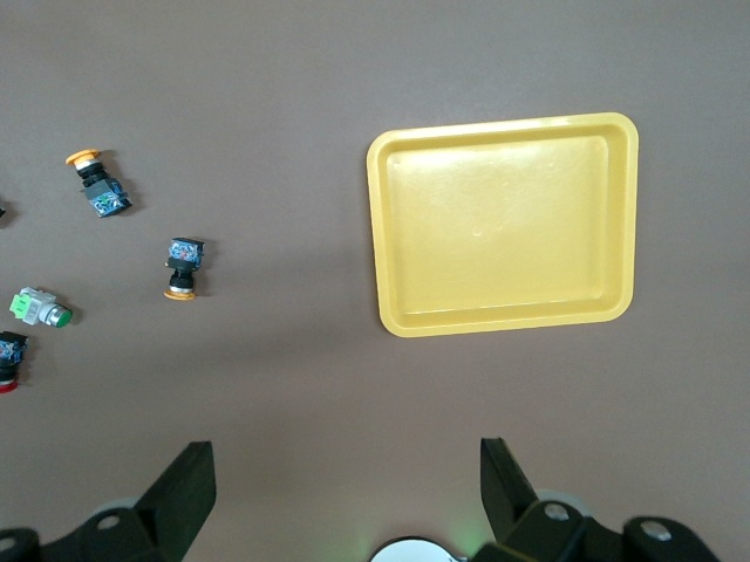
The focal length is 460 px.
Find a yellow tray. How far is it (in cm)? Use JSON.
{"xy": [503, 223], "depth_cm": 59.5}
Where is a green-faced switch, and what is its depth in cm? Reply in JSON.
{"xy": [36, 308], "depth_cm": 59.1}
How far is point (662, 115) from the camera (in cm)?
56.6
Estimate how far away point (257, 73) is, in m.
0.56
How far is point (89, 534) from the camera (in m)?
0.10
